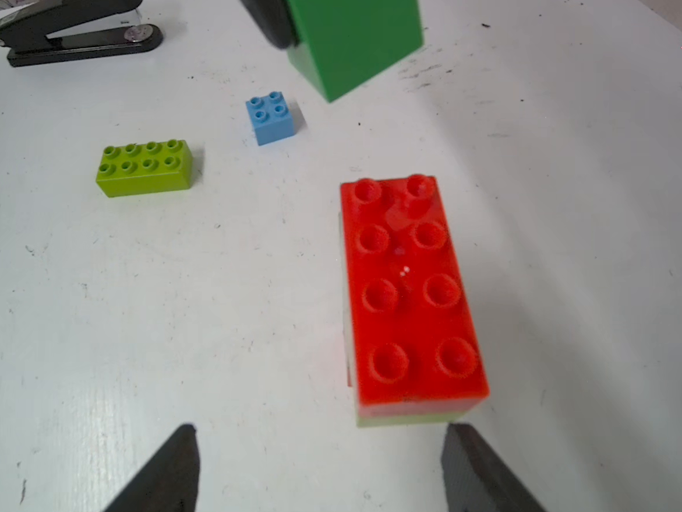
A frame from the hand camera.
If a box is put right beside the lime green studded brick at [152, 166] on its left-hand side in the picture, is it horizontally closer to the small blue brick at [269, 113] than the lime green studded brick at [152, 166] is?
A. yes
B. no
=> B
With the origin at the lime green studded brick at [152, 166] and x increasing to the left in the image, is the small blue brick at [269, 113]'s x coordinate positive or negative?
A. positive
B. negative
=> B
